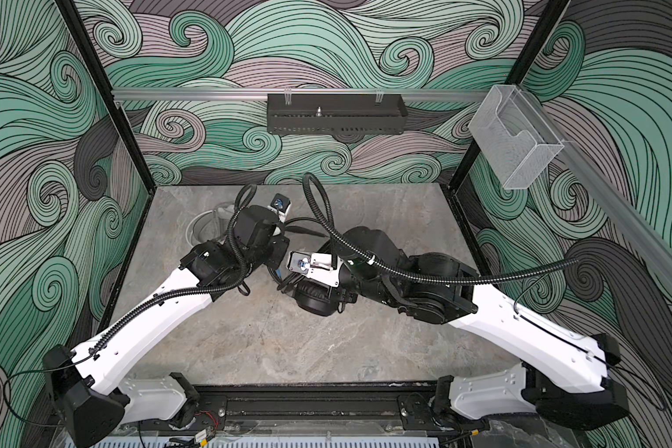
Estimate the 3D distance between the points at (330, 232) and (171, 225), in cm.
85.4
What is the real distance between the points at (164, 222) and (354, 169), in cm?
73.4
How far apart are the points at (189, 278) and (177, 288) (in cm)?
2.3
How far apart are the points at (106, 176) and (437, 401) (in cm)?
106.7
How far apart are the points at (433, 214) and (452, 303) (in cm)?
86.2
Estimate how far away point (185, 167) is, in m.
1.215
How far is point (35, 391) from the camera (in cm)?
70.4
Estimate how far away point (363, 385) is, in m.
0.816
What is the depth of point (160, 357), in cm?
83.2
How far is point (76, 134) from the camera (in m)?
0.857
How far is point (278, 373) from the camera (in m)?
0.811
